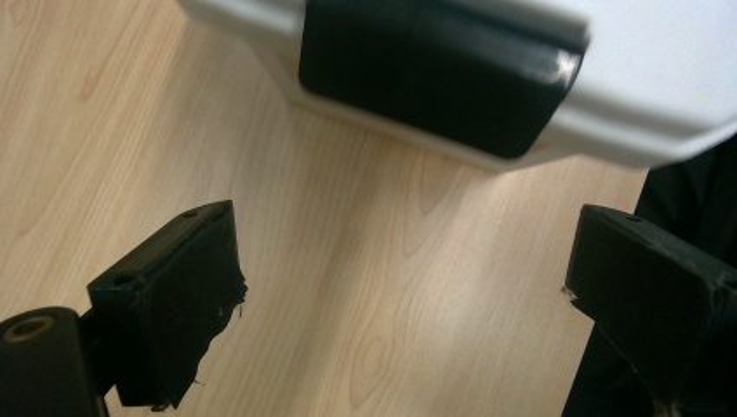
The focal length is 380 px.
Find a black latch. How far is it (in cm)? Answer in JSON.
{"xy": [435, 73], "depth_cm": 9.8}
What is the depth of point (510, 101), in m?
0.098
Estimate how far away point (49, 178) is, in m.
0.235
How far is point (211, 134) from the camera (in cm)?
23.7
